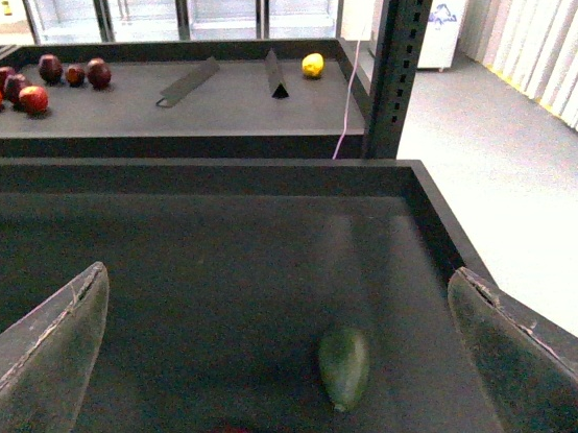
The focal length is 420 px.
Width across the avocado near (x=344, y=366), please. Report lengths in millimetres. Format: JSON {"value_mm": 55}
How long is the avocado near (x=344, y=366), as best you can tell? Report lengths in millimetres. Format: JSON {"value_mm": 94}
